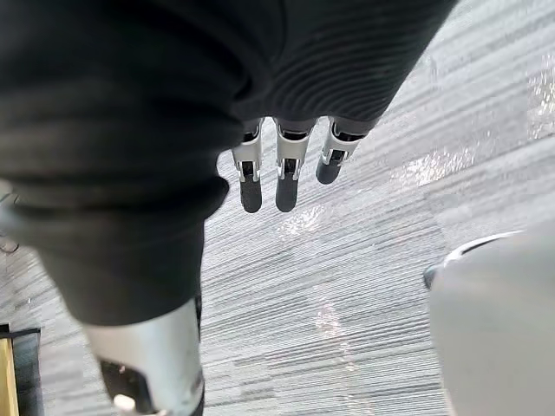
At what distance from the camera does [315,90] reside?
0.222 feet

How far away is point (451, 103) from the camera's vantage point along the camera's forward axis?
0.519 metres

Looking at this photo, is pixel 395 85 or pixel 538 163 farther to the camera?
pixel 538 163

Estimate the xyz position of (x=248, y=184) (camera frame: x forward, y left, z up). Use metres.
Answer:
(0.164, 0.014, 0.021)

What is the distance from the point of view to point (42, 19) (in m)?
0.032

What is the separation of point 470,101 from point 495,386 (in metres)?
0.553

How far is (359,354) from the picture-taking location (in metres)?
0.547

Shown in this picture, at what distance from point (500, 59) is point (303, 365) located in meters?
0.745

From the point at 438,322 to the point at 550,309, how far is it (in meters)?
0.040

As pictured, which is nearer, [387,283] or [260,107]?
[260,107]

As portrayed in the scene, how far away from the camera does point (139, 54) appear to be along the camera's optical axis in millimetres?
37

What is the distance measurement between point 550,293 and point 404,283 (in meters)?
0.462

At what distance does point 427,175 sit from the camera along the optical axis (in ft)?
1.719

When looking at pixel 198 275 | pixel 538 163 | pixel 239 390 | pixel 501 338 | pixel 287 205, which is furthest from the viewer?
pixel 239 390

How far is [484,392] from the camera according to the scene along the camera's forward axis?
13.9 cm

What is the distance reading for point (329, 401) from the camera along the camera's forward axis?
1.851 ft

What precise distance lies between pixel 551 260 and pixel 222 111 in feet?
0.458

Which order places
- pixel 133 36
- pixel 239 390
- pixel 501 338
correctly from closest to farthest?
1. pixel 133 36
2. pixel 501 338
3. pixel 239 390

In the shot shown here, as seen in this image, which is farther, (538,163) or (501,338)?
(538,163)

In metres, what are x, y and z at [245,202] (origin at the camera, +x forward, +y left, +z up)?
(0.181, 0.017, 0.010)

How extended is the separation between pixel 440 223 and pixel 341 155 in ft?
1.525

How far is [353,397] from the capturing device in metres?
0.543

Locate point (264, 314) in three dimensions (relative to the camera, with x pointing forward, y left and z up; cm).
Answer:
(66.4, 1.6, -24.7)
